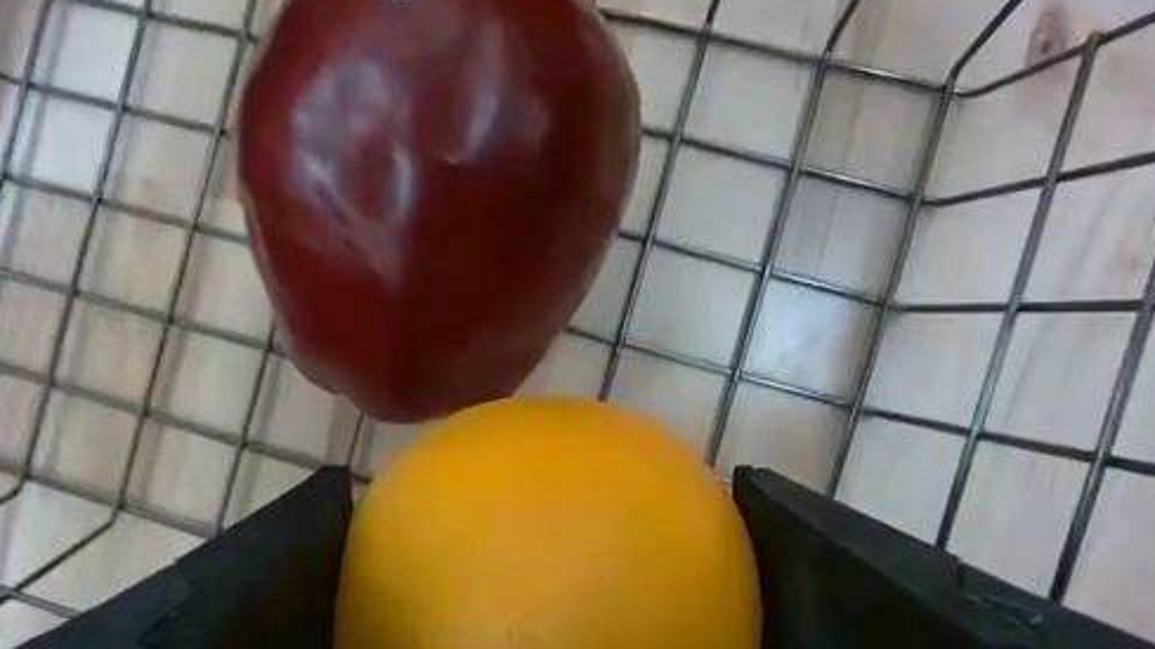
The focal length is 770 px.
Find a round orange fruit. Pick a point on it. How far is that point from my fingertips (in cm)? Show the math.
Where the fingertips would meet: pixel (545, 499), depth ~ 11.0 cm
Round orange fruit: pixel (546, 595), depth ~ 7.5 cm
Ahead = object depth - fingertip depth = 7.5 - 11.0 = -3.5 cm
Right of the fingertips ~ -0.3 cm
Down from the fingertips ~ 0.4 cm
Distance = sqrt(ahead**2 + right**2 + down**2) = sqrt((-3.5)**2 + (-0.3)**2 + 0.4**2) = 3.5 cm
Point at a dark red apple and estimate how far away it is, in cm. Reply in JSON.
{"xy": [433, 171], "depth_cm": 12.1}
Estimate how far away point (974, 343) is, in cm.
17.6
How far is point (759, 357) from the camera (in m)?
0.182
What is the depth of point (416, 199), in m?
0.122
